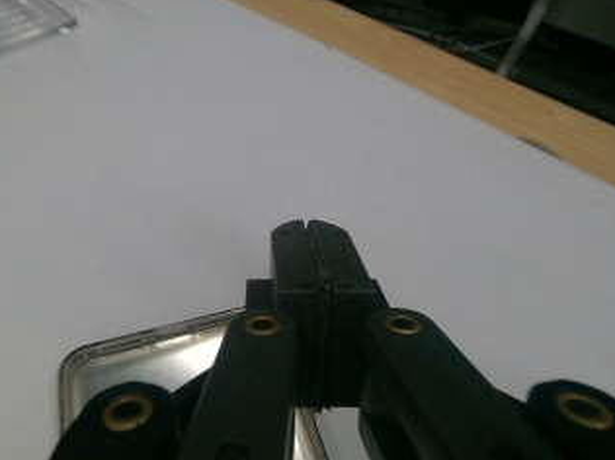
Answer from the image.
Camera-wise, the point at column 409, row 332 or the point at column 219, row 246, which is closer? Answer: the point at column 409, row 332
Guess how far the phone case at column 147, row 359 is from the lens. In cm, please. Answer: 15.2 centimeters
What's the camera's distance to the point at column 217, row 318 (cm)? Answer: 16.6 centimeters
How far does the camera sit from the point at column 10, row 400 (cm)? Answer: 13.5 centimeters
